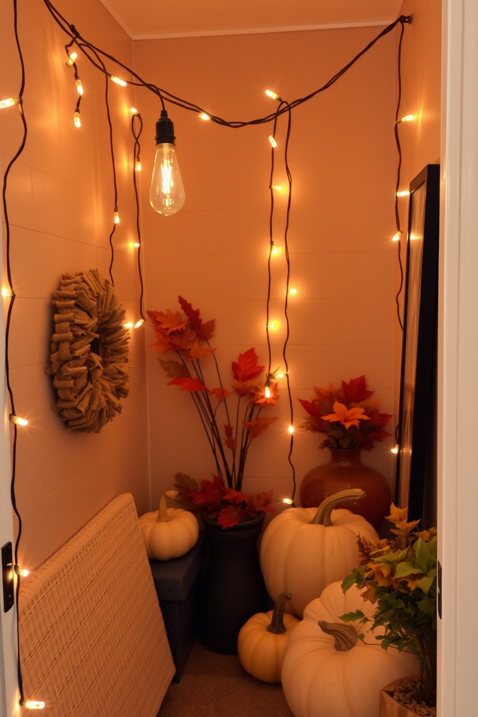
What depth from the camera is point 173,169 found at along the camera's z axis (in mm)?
1823

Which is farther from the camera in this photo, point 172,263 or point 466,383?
point 172,263

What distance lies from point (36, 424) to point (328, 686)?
1.07 metres

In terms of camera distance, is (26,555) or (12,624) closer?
(12,624)

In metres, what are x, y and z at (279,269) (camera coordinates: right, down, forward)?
(0.18, -0.38, 2.61)

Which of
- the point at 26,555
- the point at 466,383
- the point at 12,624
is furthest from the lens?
the point at 26,555

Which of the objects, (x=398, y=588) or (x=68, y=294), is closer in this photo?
(x=398, y=588)

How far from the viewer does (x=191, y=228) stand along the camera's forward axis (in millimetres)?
2623

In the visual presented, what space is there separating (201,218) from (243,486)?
119cm

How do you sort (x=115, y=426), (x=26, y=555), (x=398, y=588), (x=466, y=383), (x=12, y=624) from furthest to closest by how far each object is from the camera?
1. (x=115, y=426)
2. (x=26, y=555)
3. (x=398, y=588)
4. (x=12, y=624)
5. (x=466, y=383)

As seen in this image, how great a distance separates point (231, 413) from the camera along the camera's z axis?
8.73 ft

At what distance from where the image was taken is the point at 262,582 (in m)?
2.51

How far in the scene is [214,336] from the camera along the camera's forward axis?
265cm

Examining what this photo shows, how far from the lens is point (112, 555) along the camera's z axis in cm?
197

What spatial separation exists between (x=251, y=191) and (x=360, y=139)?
0.50m

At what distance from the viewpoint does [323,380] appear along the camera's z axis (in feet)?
8.55

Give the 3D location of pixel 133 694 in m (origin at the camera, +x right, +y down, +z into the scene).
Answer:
(-0.33, 1.04, 1.87)

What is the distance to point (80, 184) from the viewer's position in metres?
2.00

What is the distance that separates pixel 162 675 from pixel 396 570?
1.19m

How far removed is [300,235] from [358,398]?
0.73m

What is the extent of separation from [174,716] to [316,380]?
53.9 inches

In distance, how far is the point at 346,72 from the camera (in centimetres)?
250

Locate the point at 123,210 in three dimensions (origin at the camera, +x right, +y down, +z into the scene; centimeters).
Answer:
(-46, -59, 242)
